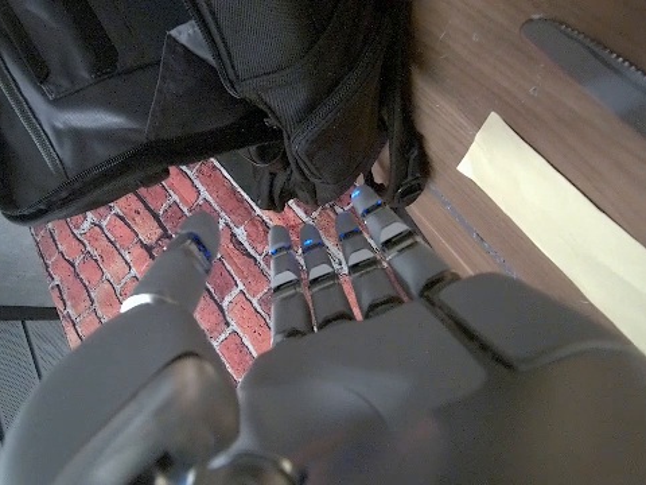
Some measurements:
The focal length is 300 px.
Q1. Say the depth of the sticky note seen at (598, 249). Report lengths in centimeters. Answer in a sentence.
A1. Measured from the camera, the sticky note seen at (598, 249) is 21.9 centimeters away.

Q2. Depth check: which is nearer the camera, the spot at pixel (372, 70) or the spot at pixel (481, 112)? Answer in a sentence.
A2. Between the spot at pixel (372, 70) and the spot at pixel (481, 112), the one more in the foreground is the spot at pixel (372, 70).

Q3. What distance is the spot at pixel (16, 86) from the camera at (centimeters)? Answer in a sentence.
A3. The estimated depth of the spot at pixel (16, 86) from the camera is 19.4 centimeters.

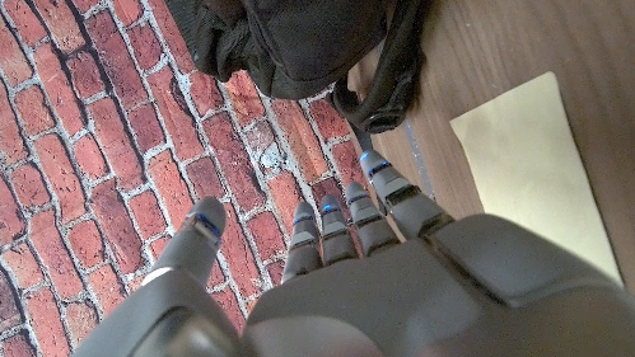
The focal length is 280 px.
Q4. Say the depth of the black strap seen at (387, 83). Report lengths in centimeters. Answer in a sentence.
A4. Measured from the camera, the black strap seen at (387, 83) is 20.9 centimeters away.

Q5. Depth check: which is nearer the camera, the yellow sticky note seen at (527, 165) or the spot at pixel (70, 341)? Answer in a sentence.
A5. Between the yellow sticky note seen at (527, 165) and the spot at pixel (70, 341), the one more in the foreground is the yellow sticky note seen at (527, 165).

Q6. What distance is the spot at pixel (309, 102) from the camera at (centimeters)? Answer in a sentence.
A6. The estimated depth of the spot at pixel (309, 102) from the camera is 57.5 centimeters.

